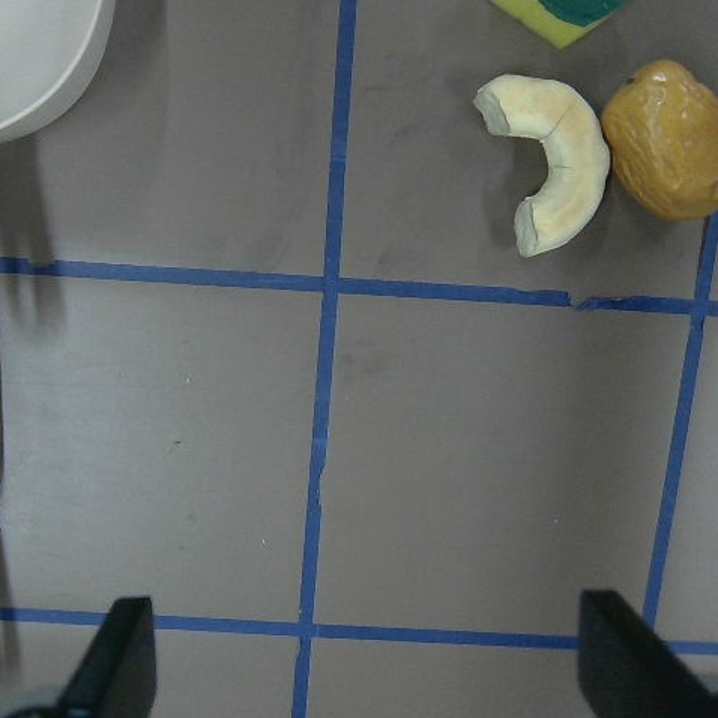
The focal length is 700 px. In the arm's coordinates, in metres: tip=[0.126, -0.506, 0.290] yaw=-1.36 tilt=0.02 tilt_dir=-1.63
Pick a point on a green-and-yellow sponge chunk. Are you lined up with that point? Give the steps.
Green-and-yellow sponge chunk: pixel (561, 33)
Spot straight below the gripper: (327, 400)
Offset right in the picture ≈ 0.142 m
Offset up in the picture ≈ 0.217 m
Picture right, in the arm's axes = (cos(yaw), sin(yaw)) = (cos(-1.36), sin(-1.36)) = (0.209, -0.978)
Picture up, in the arm's axes = (-sin(yaw), cos(yaw)) = (0.978, 0.209)
Move = offset right · picture right + offset up · picture up = 0.142 · (0.209, -0.978) + 0.217 · (0.978, 0.209) = (0.242, -0.094) m
New position = tip + move = (0.126, -0.506) + (0.242, -0.094) = (0.368, -0.600) m
Distance to move = √(0.242² + (-0.094)²) = 0.260 m
Lined up (within 0.02 m)? 0.260 ≥ 0.02, so no
